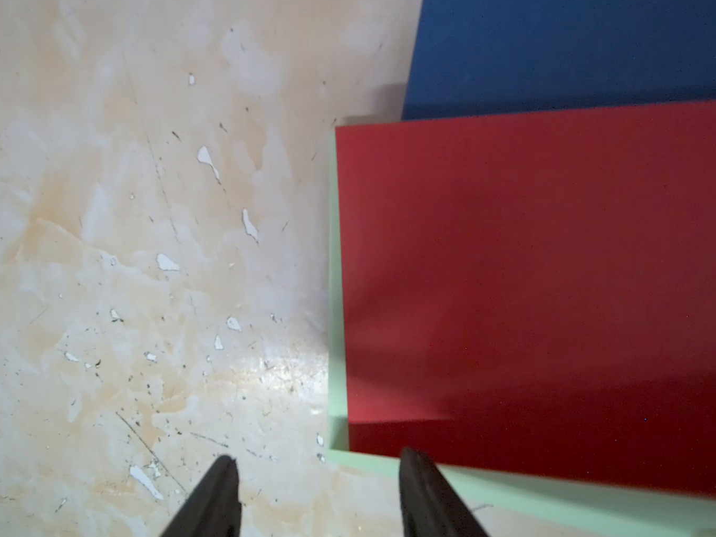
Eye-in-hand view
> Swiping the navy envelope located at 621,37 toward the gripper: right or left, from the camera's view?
left
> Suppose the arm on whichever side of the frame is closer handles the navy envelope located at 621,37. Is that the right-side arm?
yes
